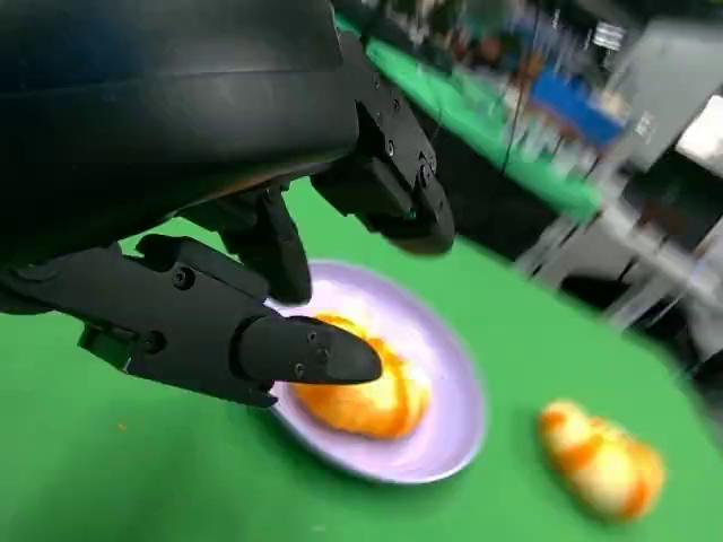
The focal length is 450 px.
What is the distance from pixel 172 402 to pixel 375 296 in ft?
0.663

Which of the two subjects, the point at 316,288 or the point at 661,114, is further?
the point at 661,114

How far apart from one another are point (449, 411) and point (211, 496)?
19.0 cm

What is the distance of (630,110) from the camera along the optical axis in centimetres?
134.2

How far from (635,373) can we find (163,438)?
0.607 metres

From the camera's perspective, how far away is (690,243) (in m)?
1.217

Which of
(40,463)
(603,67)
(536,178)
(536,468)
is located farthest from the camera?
(603,67)

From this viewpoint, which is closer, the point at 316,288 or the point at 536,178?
the point at 316,288

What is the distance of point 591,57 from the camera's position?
493.7 cm

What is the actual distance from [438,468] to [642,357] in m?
0.527

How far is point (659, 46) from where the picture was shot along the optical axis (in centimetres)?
135.5

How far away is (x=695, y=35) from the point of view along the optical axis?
4.045 ft

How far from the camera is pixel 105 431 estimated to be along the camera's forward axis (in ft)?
0.727

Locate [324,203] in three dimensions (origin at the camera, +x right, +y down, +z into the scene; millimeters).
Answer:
(-51, -83, 535)

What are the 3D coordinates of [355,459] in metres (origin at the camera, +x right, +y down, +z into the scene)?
(-0.008, 0.116, 0.276)

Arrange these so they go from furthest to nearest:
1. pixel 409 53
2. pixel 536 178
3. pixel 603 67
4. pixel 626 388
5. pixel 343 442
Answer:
pixel 603 67, pixel 409 53, pixel 536 178, pixel 626 388, pixel 343 442

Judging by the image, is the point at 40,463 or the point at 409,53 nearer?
the point at 40,463

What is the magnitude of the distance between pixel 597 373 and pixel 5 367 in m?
0.576

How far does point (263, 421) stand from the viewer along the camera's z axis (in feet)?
0.885

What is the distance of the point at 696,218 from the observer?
1213 mm

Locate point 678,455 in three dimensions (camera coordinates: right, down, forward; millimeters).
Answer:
(344, 203, 486)

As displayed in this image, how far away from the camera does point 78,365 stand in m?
0.241

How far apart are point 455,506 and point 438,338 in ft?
0.481
